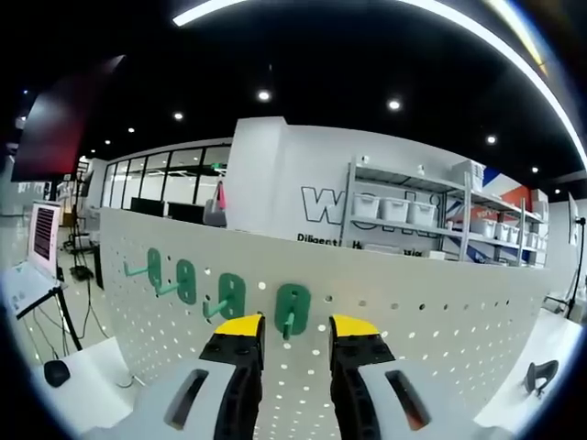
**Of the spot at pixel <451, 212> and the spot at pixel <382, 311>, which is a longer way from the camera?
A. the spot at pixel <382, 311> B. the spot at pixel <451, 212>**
B

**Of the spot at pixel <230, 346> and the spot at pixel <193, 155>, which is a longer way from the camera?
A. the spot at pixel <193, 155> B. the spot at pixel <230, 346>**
A

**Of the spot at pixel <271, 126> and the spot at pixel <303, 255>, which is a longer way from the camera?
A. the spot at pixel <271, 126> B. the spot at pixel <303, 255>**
A

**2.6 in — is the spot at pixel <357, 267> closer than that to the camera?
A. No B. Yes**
A

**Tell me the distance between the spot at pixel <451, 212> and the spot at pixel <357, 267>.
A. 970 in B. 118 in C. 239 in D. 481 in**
B

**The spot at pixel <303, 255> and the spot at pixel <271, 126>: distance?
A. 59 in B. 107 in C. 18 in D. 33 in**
B

